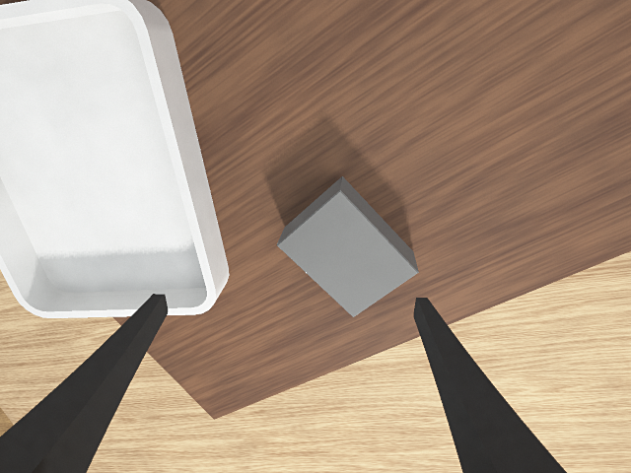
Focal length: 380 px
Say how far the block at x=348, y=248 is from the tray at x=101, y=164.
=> 18.7 centimeters
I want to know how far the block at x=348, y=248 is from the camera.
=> It's about 25.0 centimeters away.
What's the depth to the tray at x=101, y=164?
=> Looks like 27.4 centimeters.
